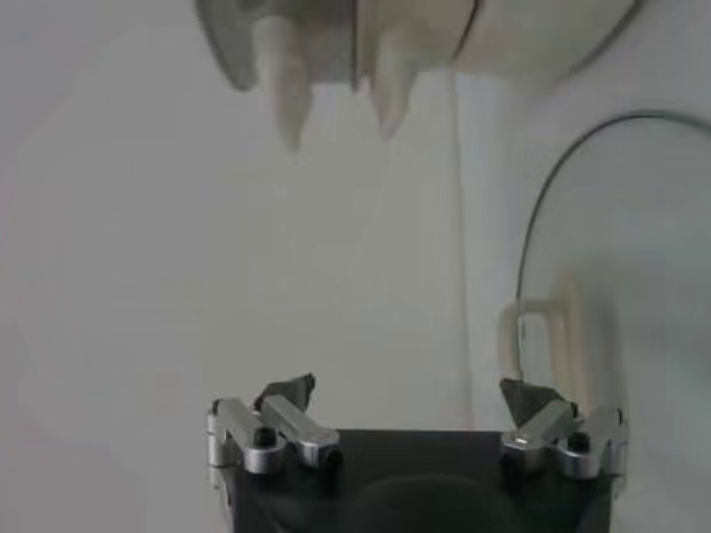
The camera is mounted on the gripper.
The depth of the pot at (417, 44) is 23.8 cm.
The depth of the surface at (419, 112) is 59.2 cm.
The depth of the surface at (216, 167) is 59.0 cm.
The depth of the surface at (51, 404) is 58.3 cm.
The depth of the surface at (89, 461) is 58.2 cm.
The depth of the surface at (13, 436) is 58.1 cm.
